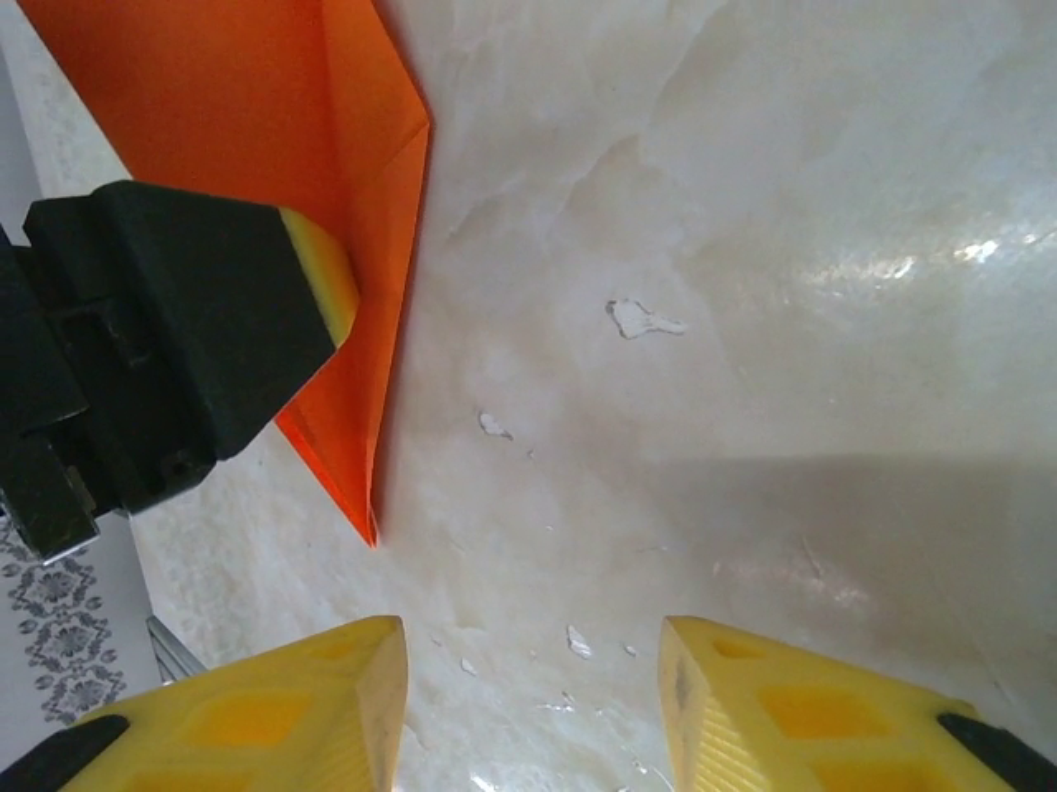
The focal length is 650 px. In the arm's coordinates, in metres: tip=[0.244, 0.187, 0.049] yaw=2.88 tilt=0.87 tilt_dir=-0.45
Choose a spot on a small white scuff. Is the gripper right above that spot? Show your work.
Small white scuff: pixel (630, 314)
Where the gripper would land: (696, 553)
Offset right in the image ≈ -0.017 m
Offset up in the image ≈ 0.042 m
Image right, in the arm's axes = (cos(yaw), sin(yaw)) = (cos(2.88), sin(2.88)) = (-0.966, 0.259)
Image up, in the arm's axes = (-sin(yaw), cos(yaw)) = (-0.259, -0.966)
Move = offset right × image right + offset up × image up = -0.017 × (-0.966, 0.259) + 0.042 × (-0.259, -0.966) = (0.006, -0.045) m
Goal = tip + move = (0.244, 0.187) + (0.006, -0.045) = (0.250, 0.142) m
Length of the move = √(0.006² + (-0.045)²) = 0.045 m
Lined up (within 0.02 m)? 0.045 ≥ 0.02, so no
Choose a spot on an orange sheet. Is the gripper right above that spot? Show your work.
Orange sheet: pixel (284, 103)
Where the gripper would land: (696, 553)
Offset right in the image ≈ -0.115 m
Offset up in the image ≈ 0.085 m
Image right, in the arm's axes = (cos(yaw), sin(yaw)) = (cos(2.88), sin(2.88)) = (-0.966, 0.259)
Image up, in the arm's axes = (-sin(yaw), cos(yaw)) = (-0.259, -0.966)
Move = offset right × image right + offset up × image up = -0.115 × (-0.966, 0.259) + 0.085 × (-0.259, -0.966) = (0.089, -0.112) m
Goal = tip + move = (0.244, 0.187) + (0.089, -0.112) = (0.333, 0.075) m
Length of the move = √(0.089² + (-0.112)²) = 0.143 m
Lined up (within 0.02 m)? 0.143 ≥ 0.02, so no
